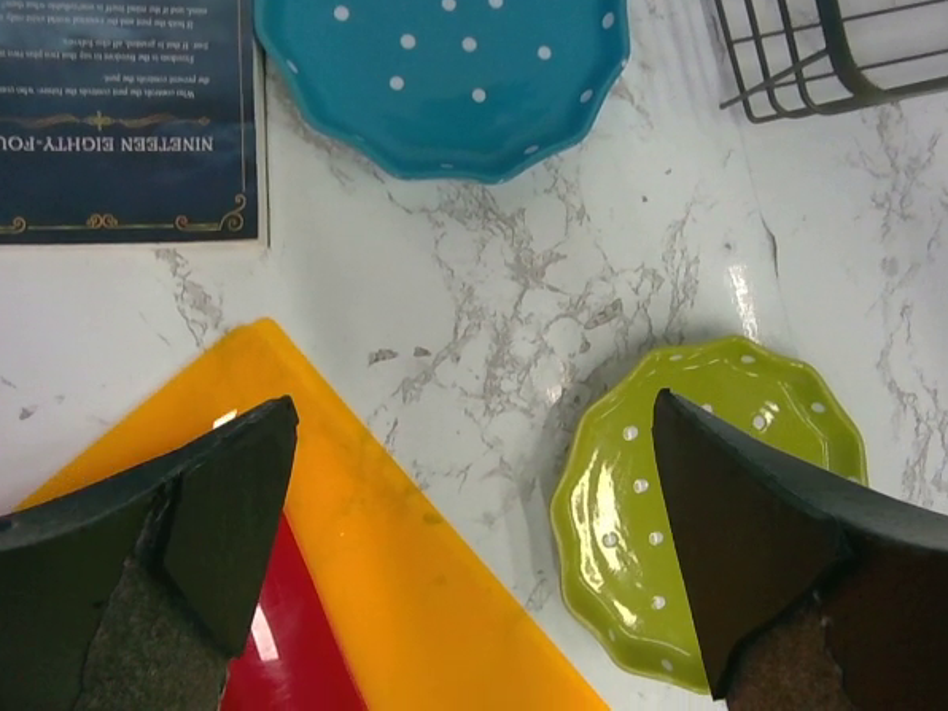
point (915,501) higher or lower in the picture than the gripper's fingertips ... lower
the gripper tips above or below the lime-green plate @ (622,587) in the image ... above
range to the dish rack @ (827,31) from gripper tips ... 23.7 centimeters
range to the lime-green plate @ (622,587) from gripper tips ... 24.6 centimeters
